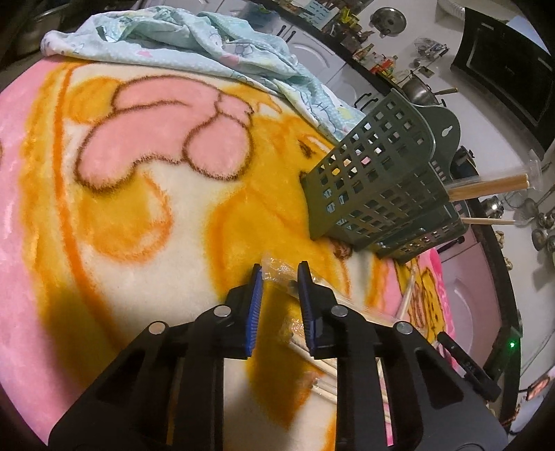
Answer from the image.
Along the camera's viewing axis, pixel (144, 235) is 94 mm out.
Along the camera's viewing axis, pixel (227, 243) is 123 mm out.
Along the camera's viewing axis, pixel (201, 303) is 96 mm out.
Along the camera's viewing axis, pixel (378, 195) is 131 mm out.
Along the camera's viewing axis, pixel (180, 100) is 158 mm out.
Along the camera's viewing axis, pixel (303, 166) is 216 mm out.
